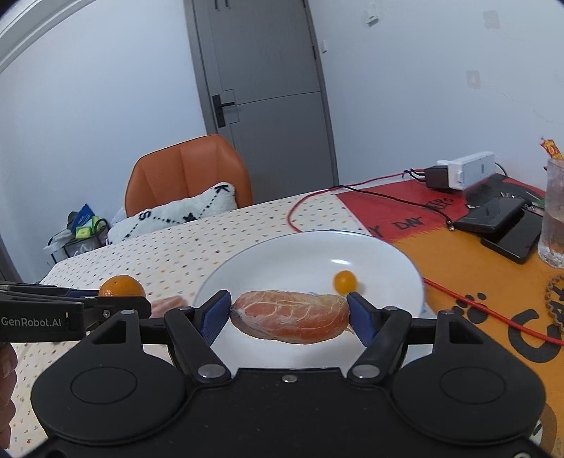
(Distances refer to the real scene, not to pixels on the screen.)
**The spot at (460, 398) and the spot at (163, 179): distance?**
~101.7 cm

**How far does the spot at (279, 119) lie from the point of view of this shot?**
~173.8 cm

**Give me the direct distance from the spot at (510, 276) to the spot at (107, 109).**
~221.0 cm

